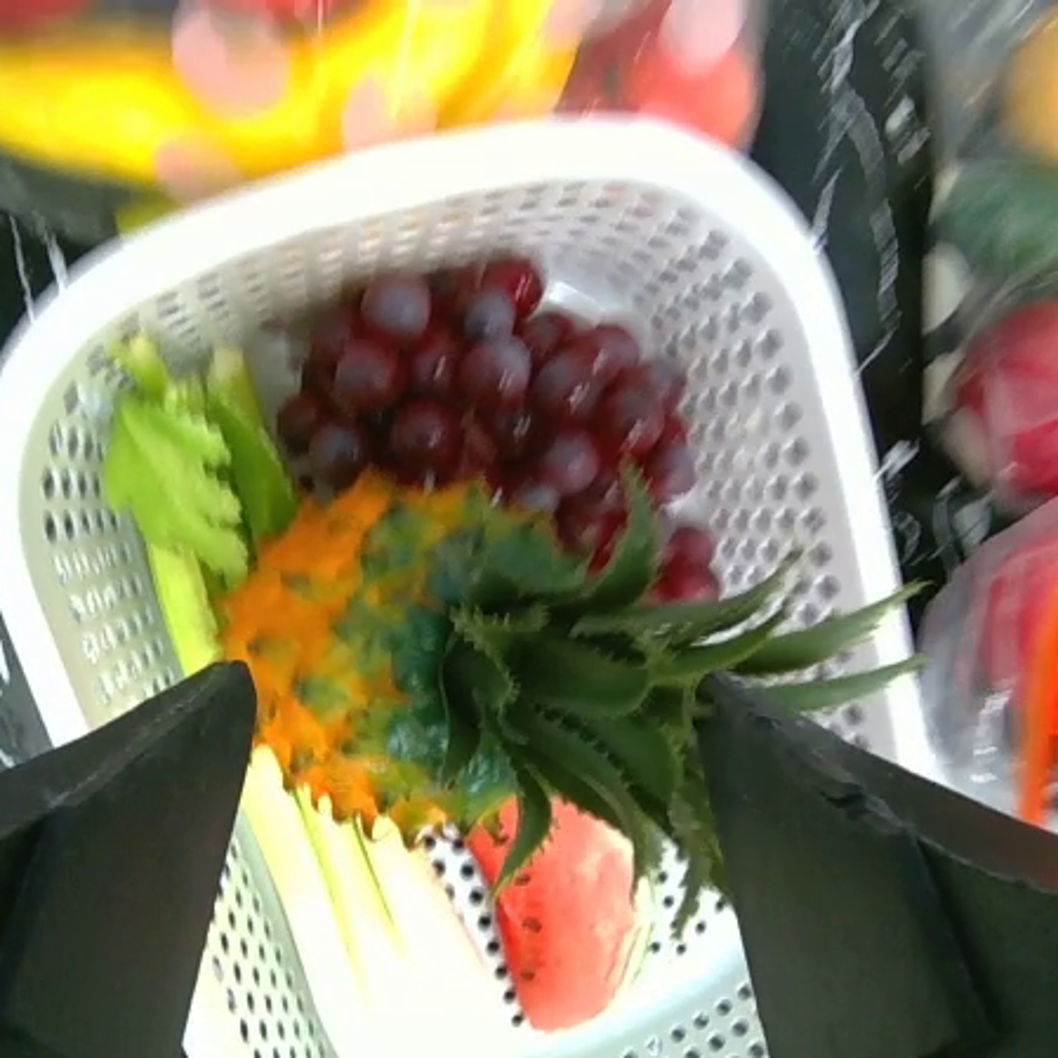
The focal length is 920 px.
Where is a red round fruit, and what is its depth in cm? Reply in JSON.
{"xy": [512, 272], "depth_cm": 28.6}
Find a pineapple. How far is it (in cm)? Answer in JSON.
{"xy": [371, 637], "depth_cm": 22.9}
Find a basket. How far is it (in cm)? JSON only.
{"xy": [663, 234], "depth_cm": 27.7}
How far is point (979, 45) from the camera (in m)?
0.342
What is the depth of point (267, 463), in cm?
26.2
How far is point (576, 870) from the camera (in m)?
0.328
